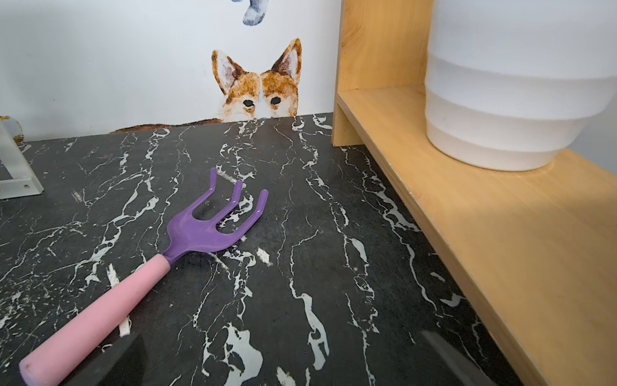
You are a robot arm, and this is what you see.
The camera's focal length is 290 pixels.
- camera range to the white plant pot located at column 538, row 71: 6.8 in
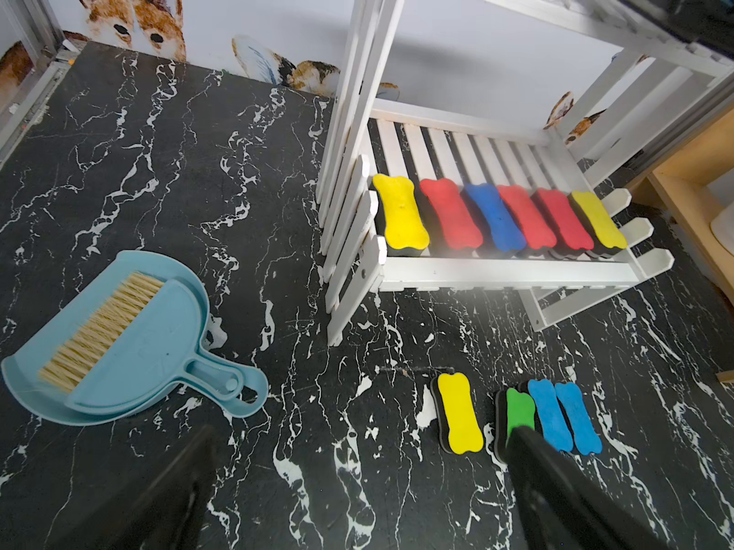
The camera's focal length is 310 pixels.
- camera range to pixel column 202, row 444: 3.2 in
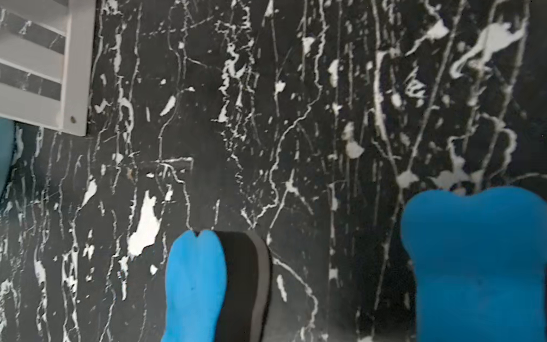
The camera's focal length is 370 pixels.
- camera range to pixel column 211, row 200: 7.8 in
